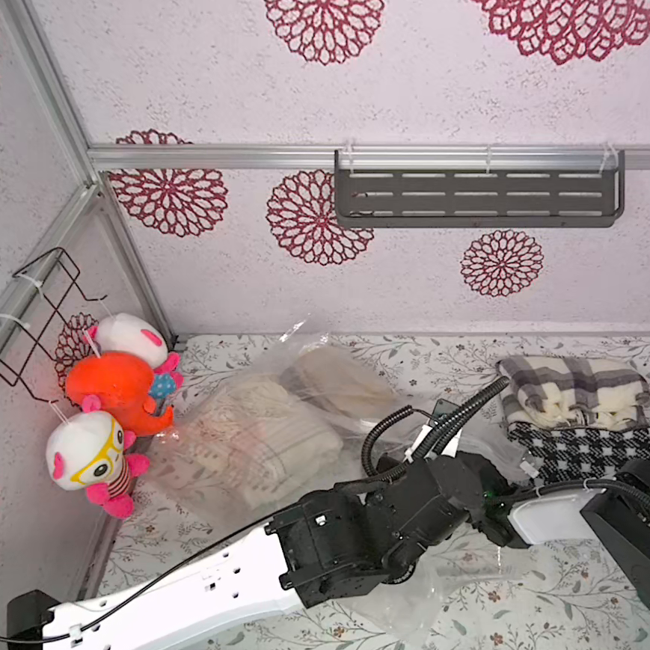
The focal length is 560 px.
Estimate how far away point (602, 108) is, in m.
0.902
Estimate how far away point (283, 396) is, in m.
1.035
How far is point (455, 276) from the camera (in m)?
1.176
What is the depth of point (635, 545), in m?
0.523
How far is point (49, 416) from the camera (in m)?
0.773
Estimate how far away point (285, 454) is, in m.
0.931
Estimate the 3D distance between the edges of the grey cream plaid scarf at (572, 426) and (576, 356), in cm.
15.6
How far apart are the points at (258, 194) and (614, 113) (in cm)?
62.6
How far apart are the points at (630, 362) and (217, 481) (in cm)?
87.1
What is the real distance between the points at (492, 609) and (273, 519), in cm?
53.2
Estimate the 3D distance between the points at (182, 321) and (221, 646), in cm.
72.1
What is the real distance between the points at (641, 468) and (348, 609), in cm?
50.9
